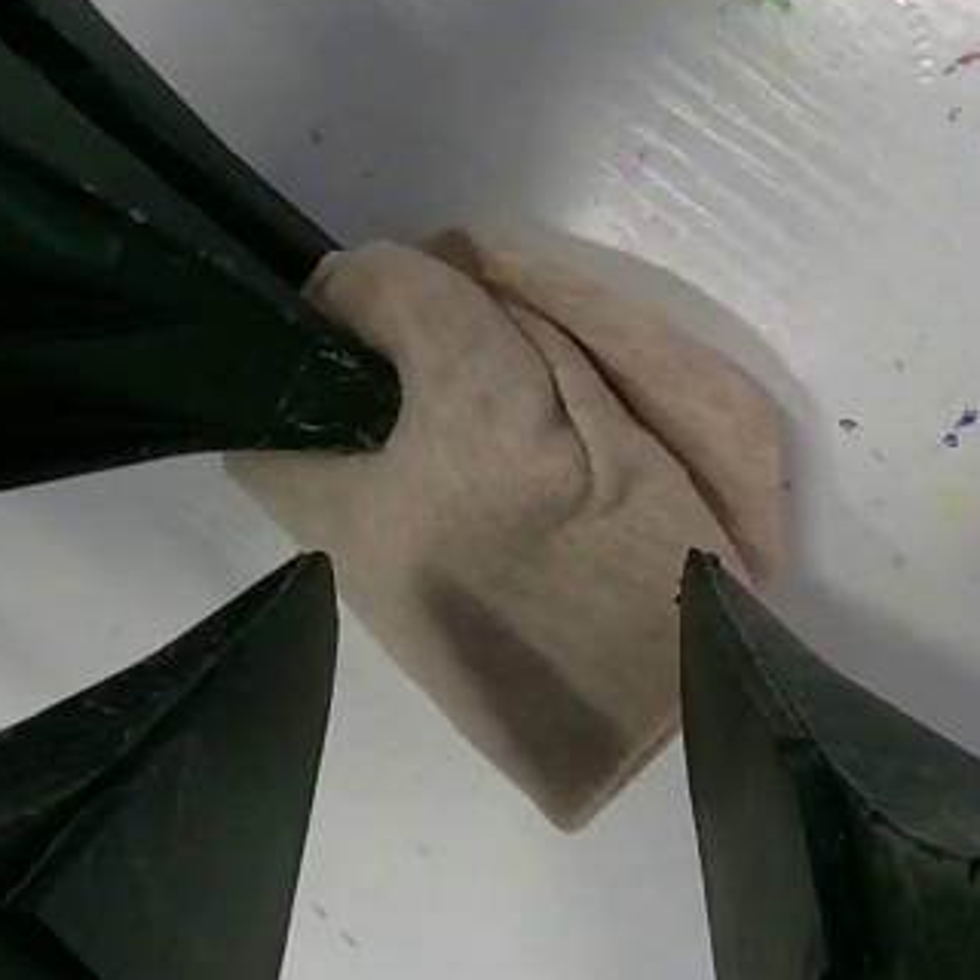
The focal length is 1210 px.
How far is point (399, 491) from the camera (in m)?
0.172
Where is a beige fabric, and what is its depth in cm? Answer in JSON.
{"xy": [577, 445], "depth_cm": 16.6}
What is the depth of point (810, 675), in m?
0.104
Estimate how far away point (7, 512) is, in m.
0.247
